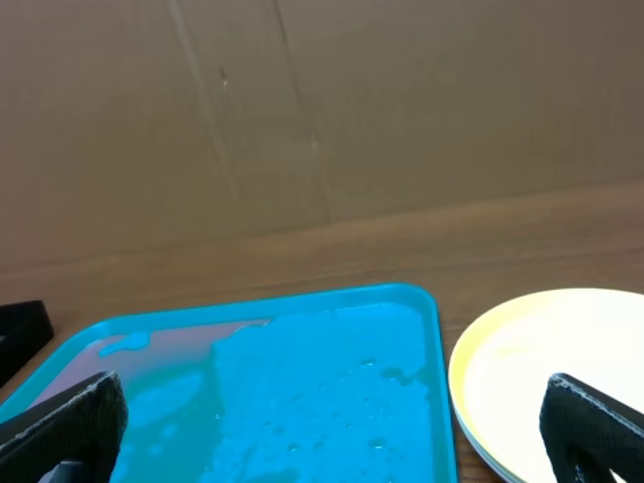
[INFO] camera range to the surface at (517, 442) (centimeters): 26
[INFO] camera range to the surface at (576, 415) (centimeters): 8
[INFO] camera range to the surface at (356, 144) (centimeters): 60
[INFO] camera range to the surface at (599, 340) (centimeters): 31
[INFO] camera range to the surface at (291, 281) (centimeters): 53
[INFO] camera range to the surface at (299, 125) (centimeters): 61
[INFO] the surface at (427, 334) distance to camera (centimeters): 38
